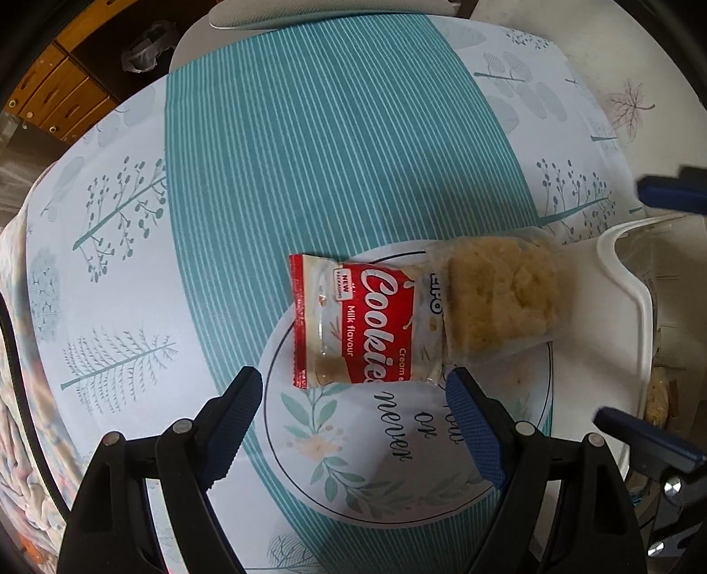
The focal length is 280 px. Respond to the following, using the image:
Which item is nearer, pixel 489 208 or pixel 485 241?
pixel 485 241

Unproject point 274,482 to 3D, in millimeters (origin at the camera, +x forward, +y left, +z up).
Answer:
(139, 51, -124)

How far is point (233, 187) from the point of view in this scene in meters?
0.140

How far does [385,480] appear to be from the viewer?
0.144 m

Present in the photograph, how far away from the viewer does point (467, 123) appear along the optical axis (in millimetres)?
152

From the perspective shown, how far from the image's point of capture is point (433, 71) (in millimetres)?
150

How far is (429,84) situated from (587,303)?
17.1cm

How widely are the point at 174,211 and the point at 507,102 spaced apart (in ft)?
0.817

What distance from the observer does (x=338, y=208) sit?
0.474 ft

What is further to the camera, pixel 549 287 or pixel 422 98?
pixel 422 98

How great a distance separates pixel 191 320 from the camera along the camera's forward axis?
13.7 centimetres

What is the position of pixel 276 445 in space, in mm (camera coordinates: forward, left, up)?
(140, 46, -93)

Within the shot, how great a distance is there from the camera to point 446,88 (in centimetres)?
15.1

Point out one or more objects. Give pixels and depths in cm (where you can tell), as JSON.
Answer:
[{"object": "pink blanket", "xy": [6, 450]}, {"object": "teal striped runner", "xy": [334, 156], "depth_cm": 14.4}, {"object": "white plastic bin", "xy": [622, 281]}]

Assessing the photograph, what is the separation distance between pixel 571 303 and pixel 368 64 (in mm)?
202

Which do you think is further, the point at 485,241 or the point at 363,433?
the point at 363,433

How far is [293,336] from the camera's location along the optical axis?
142mm

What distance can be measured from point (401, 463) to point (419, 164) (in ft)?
0.599
